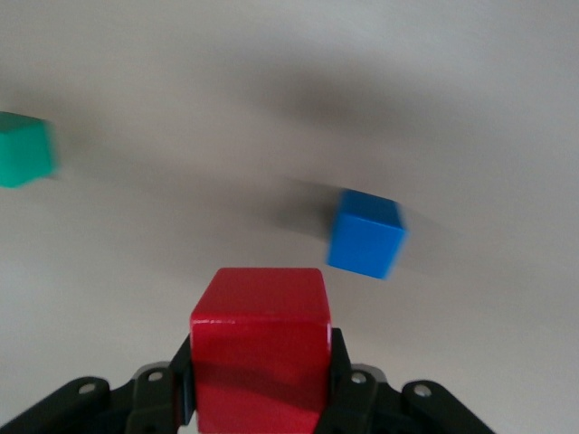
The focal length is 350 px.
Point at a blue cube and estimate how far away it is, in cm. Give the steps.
Pixel: (366, 234)
Edges: (357, 272), (377, 196)
Size in pixels = sqrt((377 - 357)^2 + (272 - 196)^2) = 79 px
True size ≈ 6.6 cm
Distance from the camera = focal length * true size / size in pixels = 350 * 6.6 / 79 = 29.2 cm
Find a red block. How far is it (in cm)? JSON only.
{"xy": [260, 353], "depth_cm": 12.6}
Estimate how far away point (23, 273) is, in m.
0.411
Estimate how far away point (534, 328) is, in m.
0.339
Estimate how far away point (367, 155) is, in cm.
28.7
